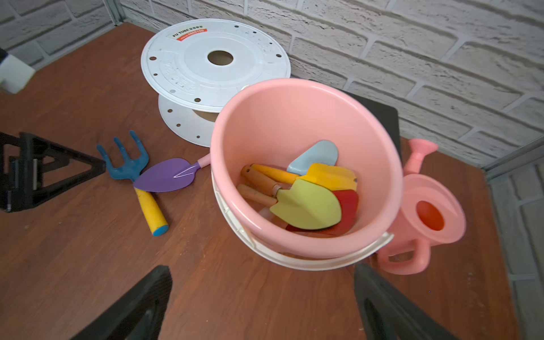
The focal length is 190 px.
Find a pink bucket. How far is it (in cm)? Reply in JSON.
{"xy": [282, 115], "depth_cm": 30.1}
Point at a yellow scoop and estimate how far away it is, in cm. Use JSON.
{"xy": [333, 177], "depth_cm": 27.0}
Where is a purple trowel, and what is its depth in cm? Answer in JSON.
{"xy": [170, 175], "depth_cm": 36.9}
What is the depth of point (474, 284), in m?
0.341
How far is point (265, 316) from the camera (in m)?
0.284
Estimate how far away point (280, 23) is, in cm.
46.7
